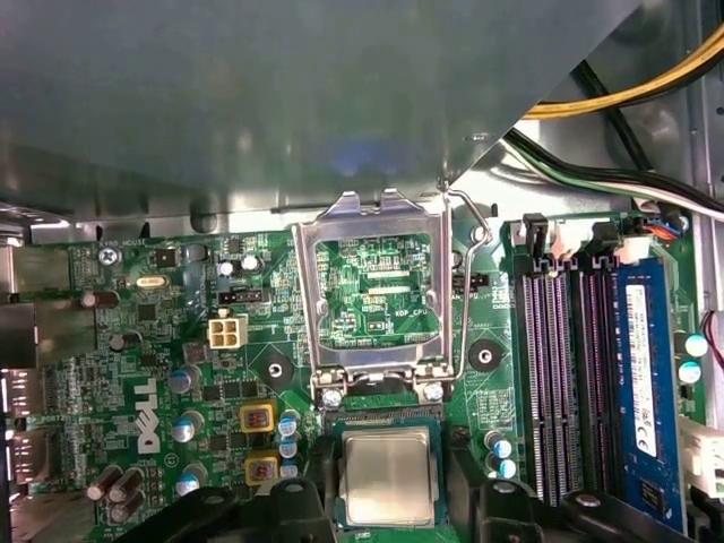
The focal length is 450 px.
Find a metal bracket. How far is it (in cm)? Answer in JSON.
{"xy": [398, 217], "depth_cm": 13.9}
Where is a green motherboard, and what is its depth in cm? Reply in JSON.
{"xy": [174, 283], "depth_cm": 15.8}
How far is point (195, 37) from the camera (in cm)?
5.0
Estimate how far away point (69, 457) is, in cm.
15.6
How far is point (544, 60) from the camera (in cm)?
6.0
